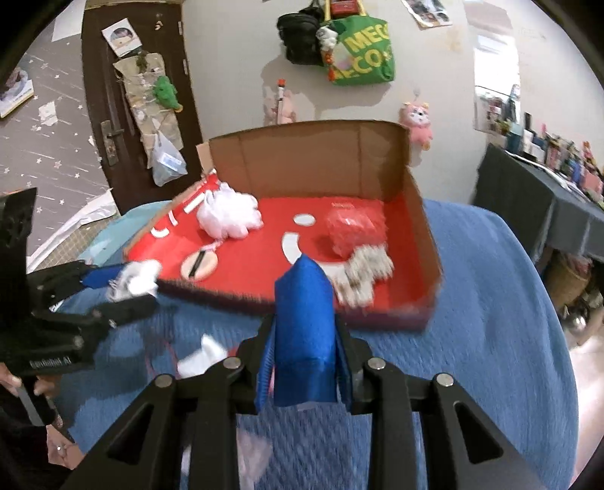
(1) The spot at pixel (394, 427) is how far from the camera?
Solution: Roughly 44 millimetres
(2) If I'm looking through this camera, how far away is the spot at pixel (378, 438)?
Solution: Roughly 43 millimetres
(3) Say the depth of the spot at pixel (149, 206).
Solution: Roughly 556 millimetres
